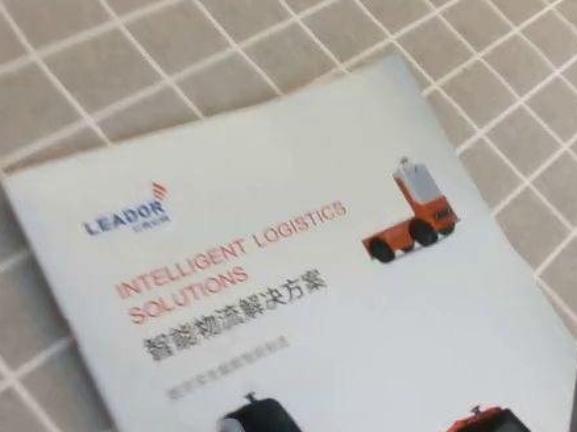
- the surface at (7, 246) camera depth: 0.338m
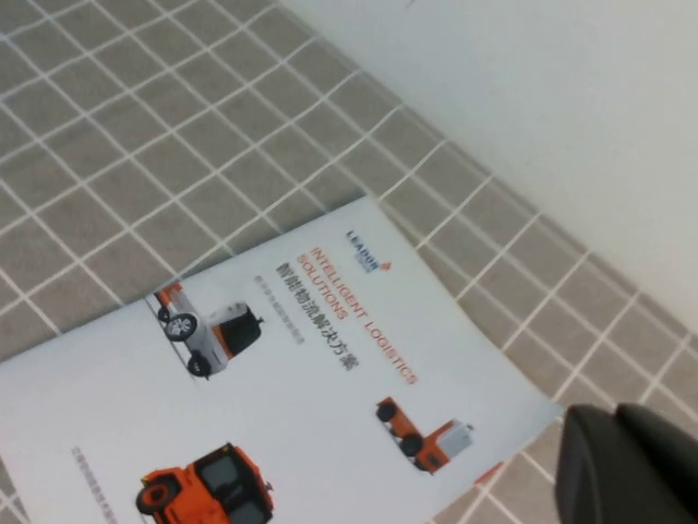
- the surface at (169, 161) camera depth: 0.487m
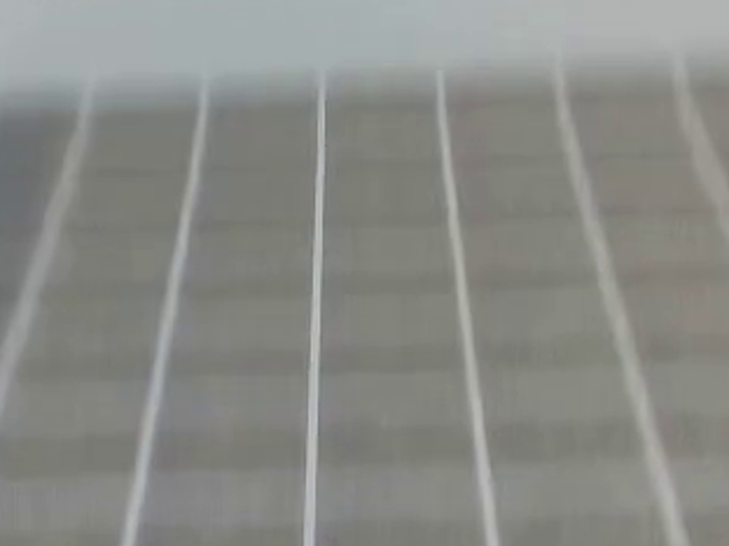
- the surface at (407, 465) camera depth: 0.404m
